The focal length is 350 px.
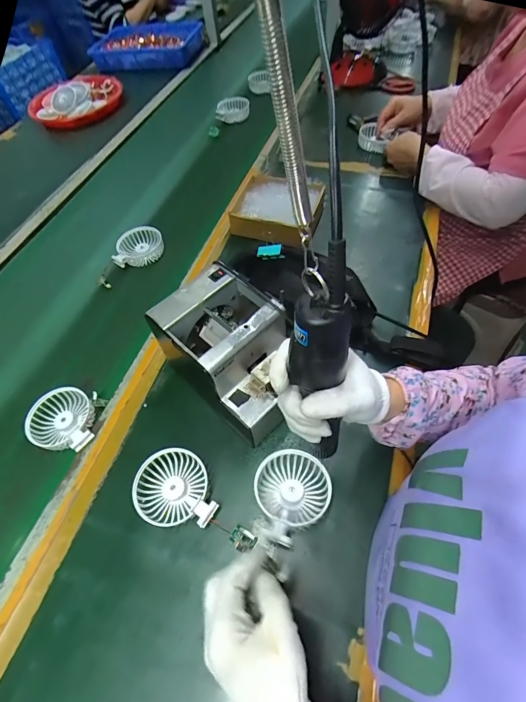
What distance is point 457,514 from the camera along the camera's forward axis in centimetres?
24.8

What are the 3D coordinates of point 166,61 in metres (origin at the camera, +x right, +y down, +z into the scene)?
(-0.263, -0.786, 0.959)

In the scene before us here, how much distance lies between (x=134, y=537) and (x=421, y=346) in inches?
18.09

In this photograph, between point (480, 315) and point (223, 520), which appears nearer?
point (223, 520)

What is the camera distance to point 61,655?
38.0cm

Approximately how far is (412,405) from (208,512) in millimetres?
259

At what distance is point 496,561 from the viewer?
219 mm

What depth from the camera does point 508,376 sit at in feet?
1.181

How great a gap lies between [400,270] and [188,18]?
3.281 ft

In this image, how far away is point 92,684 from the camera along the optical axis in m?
0.366

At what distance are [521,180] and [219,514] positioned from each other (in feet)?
2.259

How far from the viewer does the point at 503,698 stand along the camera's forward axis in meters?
0.182

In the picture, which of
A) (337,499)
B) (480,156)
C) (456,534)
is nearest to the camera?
(456,534)

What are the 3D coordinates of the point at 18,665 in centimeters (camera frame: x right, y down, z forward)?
(-26.2, 33.8, 37.9)

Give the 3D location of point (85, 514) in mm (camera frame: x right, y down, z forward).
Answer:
(-224, 206, 445)

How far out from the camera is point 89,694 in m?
0.361

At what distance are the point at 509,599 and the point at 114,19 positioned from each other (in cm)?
161.6

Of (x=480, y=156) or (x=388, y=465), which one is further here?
(x=480, y=156)

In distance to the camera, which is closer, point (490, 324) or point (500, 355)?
point (490, 324)

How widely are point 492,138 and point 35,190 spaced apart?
1066 mm

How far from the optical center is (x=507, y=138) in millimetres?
597

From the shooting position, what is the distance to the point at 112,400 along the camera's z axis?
52.8 centimetres

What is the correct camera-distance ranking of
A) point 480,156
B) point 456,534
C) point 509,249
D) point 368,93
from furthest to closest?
point 368,93
point 509,249
point 480,156
point 456,534
